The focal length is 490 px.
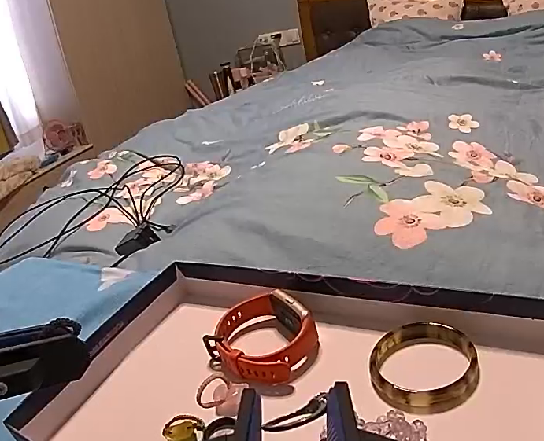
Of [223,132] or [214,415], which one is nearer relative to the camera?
[214,415]

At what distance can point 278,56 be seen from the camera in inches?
101.48

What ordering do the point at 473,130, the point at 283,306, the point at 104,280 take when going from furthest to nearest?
the point at 473,130 → the point at 104,280 → the point at 283,306

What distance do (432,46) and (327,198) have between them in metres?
1.339

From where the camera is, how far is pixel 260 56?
103.02 inches

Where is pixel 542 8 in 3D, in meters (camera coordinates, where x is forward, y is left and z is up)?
(1.562, -1.040, 0.877)

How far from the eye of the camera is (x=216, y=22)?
8.921 ft

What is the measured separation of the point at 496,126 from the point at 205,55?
2.356 m

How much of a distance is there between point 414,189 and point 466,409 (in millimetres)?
390

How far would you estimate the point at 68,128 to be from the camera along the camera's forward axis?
8.208 feet

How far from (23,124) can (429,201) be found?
8.479 ft

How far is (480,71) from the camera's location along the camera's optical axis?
4.167 feet

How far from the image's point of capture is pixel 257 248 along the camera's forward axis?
0.565 meters

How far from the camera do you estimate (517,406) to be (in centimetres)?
21.5

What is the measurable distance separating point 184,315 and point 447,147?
56.1 centimetres

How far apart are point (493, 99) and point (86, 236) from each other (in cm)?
90.9

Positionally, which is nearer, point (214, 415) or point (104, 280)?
point (214, 415)

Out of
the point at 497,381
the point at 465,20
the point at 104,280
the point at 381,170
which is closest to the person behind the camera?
the point at 497,381

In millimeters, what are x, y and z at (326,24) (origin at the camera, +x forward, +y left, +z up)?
(2274, -260, 987)

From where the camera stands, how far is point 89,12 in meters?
2.392

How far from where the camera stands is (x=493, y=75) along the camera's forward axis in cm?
122.8

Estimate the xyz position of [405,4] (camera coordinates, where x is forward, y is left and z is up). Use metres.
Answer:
(1.921, -0.569, 0.966)

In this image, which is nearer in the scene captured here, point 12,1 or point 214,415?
point 214,415
